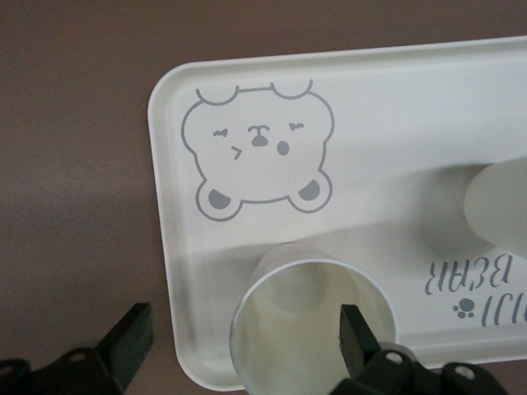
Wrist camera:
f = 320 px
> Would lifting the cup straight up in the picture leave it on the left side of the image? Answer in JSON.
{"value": "no"}
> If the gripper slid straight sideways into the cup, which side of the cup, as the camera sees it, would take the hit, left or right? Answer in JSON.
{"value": "left"}
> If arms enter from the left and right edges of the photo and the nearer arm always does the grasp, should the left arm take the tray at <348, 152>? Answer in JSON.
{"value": "no"}
